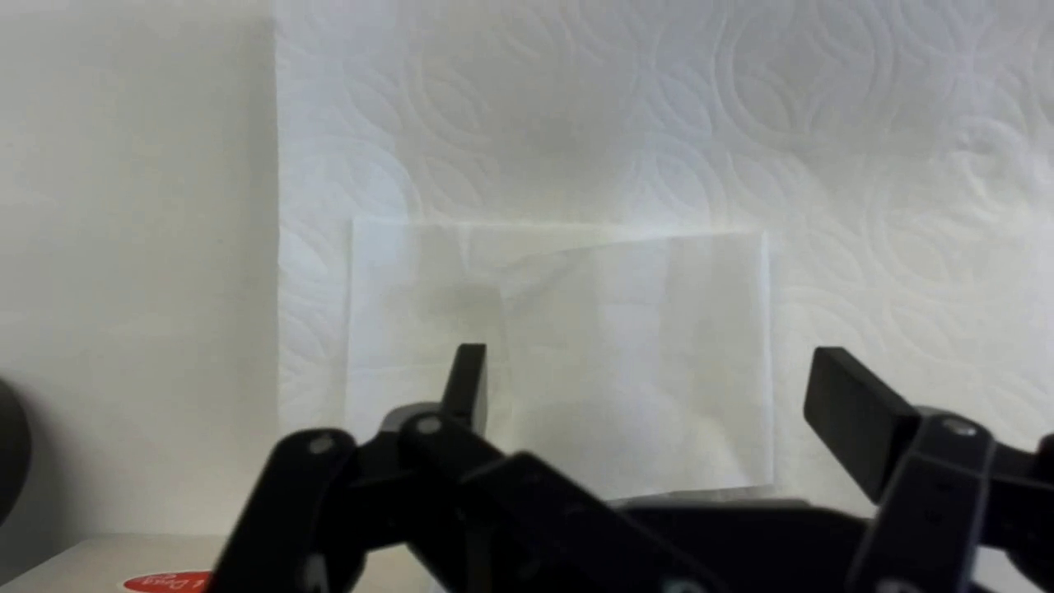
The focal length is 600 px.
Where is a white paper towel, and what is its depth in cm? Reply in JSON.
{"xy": [623, 324], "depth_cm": 20.6}
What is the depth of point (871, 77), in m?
0.204
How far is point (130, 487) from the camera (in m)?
0.221
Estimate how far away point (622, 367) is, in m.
0.207
